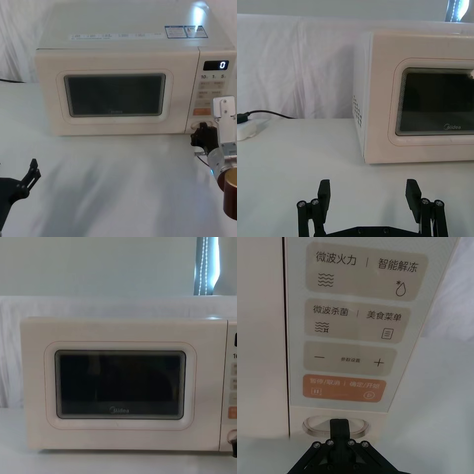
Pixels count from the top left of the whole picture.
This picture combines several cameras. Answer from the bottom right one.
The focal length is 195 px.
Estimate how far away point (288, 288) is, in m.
0.10
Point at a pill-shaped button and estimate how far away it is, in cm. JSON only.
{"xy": [315, 425], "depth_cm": 16.4}
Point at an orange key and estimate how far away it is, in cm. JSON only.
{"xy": [344, 389], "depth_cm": 13.9}
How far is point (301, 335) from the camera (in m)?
0.11
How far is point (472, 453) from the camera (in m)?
0.21
